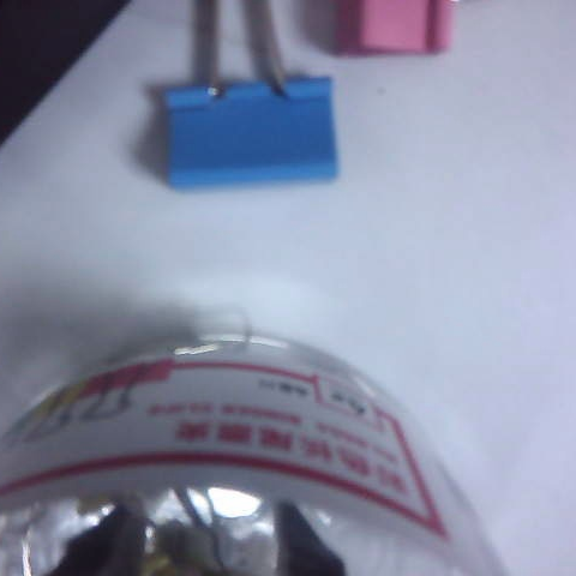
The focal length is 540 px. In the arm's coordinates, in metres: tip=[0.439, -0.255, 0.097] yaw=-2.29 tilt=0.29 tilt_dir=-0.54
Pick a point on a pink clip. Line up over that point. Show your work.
Pink clip: at (373, 27)
Spot straight below the gripper: (212, 492)
Gap right in the image ≈ 0.022 m
Gap up in the image ≈ 0.076 m
Image right, in the arm's axes = (cos(yaw), sin(yaw)) = (cos(-2.29), sin(-2.29)) = (-0.659, -0.752)
Image up, in the arm's axes = (-sin(yaw), cos(yaw)) = (0.752, -0.659)
Move = gap right × image right + gap up × image up = 0.022 × (-0.659, -0.752) + 0.076 × (0.752, -0.659) = (0.043, -0.067) m
New position = tip + move = (0.439, -0.255) + (0.043, -0.067) = (0.482, -0.322) m
Length of the move = √(0.043² + (-0.067)²) = 0.080 m
Lined up to begin with (within 0.02 m)? 0.080 ≥ 0.02, so no
